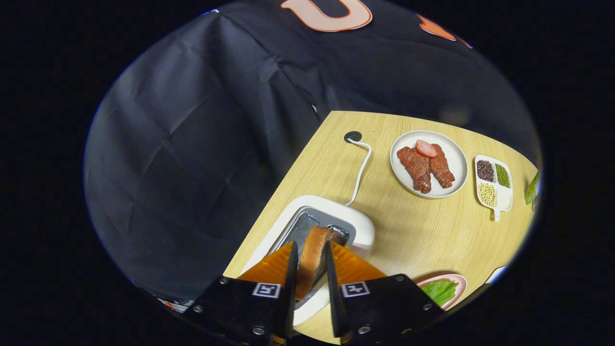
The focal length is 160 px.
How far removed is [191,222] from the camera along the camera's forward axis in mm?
559

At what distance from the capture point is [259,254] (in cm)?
18.9

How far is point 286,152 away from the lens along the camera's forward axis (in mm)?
859

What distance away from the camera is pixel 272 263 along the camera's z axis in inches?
3.86

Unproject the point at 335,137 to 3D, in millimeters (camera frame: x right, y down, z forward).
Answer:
(74, -157, 493)

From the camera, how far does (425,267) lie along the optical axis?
0.195 meters

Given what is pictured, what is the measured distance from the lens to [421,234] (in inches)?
9.54

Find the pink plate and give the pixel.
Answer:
(461, 282)

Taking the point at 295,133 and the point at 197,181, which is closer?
the point at 197,181

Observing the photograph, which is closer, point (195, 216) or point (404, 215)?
point (404, 215)

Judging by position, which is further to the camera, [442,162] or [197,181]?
[197,181]

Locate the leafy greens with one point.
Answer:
(439, 290)

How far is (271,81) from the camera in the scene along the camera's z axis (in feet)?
2.022

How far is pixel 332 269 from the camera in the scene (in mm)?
90

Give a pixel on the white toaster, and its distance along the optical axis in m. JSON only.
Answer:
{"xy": [336, 226], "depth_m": 0.166}

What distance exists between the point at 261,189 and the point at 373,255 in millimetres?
707

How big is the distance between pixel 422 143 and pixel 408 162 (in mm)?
71

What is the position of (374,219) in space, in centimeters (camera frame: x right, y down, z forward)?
(13.0, 9.7, 30.5)

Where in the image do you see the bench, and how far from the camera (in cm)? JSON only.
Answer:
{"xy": [413, 230], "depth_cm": 25.4}

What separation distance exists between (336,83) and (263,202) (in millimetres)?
833

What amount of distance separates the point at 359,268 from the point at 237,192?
764mm
